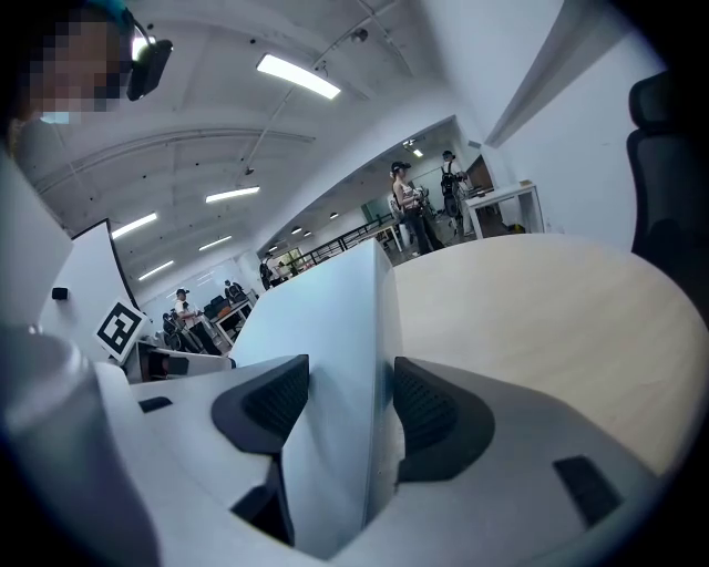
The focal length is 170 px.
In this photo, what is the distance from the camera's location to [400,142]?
2458 mm

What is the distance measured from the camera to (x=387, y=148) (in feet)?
8.581

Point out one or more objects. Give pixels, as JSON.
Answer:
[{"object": "folder", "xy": [321, 321]}]

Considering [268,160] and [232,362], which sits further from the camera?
[268,160]

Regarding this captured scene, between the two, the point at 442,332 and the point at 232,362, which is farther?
the point at 442,332

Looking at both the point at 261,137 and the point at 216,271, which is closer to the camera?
the point at 261,137

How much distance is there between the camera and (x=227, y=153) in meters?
2.432

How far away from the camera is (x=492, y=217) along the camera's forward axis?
10.098 ft

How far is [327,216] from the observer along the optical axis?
5379 mm

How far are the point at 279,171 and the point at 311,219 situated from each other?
1.866 m

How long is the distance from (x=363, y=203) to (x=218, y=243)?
534.4 centimetres

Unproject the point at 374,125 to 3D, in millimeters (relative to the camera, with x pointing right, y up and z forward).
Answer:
(478, 2862, 2478)

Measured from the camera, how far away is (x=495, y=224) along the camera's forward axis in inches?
104.74

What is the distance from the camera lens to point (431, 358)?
0.269 m

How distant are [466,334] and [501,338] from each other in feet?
0.209

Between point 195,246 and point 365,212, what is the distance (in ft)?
19.990

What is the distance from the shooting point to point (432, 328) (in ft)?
1.101

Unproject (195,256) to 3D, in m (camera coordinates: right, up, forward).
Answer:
(-5.501, 0.764, 4.691)
